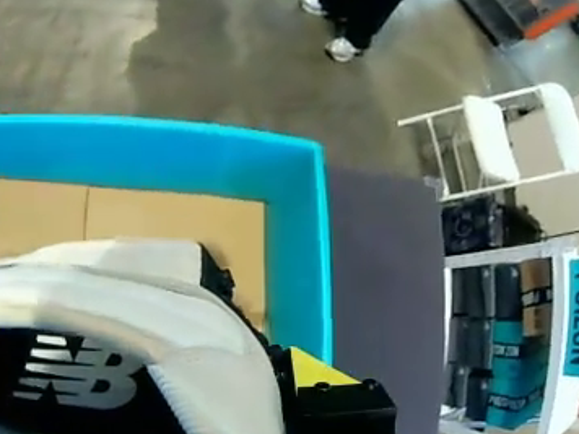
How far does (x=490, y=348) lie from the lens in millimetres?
1133

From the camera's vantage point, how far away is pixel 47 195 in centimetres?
31.4

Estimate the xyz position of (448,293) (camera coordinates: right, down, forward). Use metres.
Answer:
(0.710, 0.335, 1.384)

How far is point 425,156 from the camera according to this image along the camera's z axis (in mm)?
1697

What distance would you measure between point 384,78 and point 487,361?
1.466m

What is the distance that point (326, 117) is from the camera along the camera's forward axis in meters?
1.478

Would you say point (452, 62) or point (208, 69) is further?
point (452, 62)

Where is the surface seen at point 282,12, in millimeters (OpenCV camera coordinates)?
(-23, -1045, 1523)

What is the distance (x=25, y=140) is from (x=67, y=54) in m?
1.231

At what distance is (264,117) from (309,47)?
508 mm

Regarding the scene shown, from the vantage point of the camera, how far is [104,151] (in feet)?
0.886

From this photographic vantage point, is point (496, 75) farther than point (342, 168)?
Yes

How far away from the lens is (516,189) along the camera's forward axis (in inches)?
71.54

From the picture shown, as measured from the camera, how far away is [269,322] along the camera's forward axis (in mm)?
384

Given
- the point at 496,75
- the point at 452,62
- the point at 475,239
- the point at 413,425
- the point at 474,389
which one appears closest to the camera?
the point at 413,425

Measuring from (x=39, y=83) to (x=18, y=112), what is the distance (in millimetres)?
146

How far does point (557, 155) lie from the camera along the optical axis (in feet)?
5.473

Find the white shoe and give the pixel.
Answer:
[52, 345]
